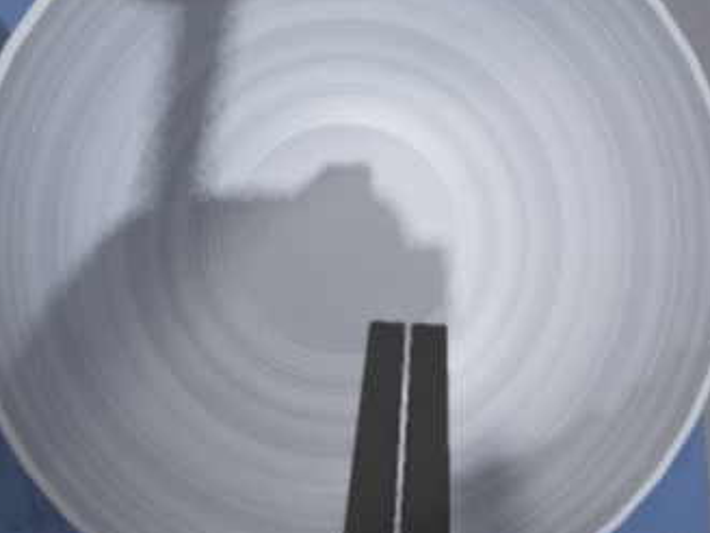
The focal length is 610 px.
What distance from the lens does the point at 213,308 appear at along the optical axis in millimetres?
182

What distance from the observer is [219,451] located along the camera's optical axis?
16.6 cm

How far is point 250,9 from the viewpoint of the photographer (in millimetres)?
153

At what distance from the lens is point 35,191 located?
13.4 centimetres

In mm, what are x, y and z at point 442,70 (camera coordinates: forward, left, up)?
(173, -26, 58)

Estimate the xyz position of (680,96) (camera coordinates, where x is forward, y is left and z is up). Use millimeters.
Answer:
(130, -80, 40)

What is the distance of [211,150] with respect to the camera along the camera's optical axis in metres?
0.176

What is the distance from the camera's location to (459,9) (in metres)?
0.157

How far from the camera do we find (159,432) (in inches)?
6.20

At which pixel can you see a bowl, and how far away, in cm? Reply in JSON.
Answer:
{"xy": [325, 187], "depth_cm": 18.4}

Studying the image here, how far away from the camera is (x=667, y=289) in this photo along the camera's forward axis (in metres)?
0.149
